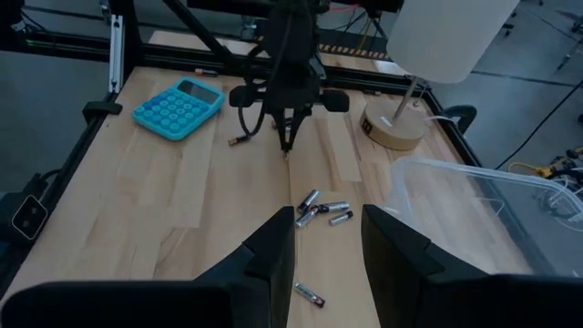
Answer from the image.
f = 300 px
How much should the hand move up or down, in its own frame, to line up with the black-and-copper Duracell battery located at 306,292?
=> down: 23.2 cm
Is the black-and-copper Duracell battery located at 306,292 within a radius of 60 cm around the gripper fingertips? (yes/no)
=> yes
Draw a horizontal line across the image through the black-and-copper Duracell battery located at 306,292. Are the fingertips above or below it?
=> above
